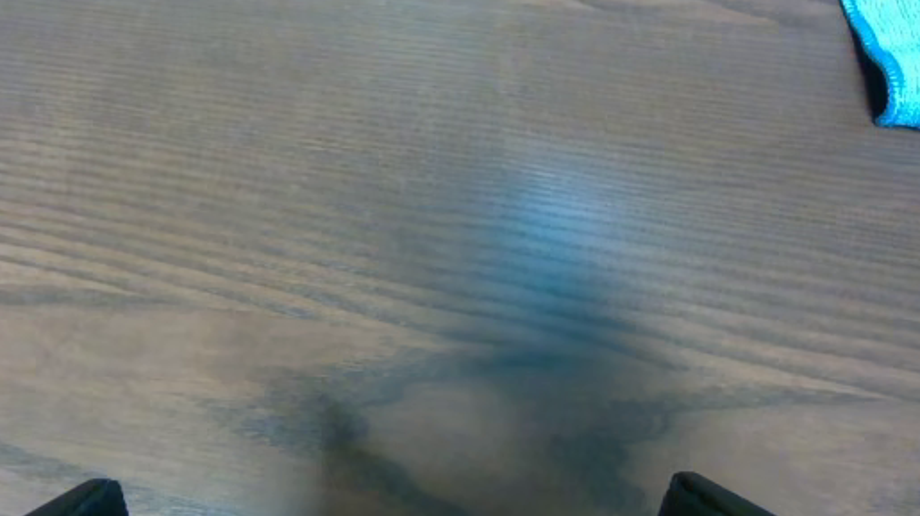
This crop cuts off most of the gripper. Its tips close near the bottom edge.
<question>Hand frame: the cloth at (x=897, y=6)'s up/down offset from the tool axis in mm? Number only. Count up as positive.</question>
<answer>+77</answer>
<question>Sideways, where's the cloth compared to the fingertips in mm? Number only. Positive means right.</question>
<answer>+238</answer>
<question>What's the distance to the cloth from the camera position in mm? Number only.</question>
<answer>266</answer>
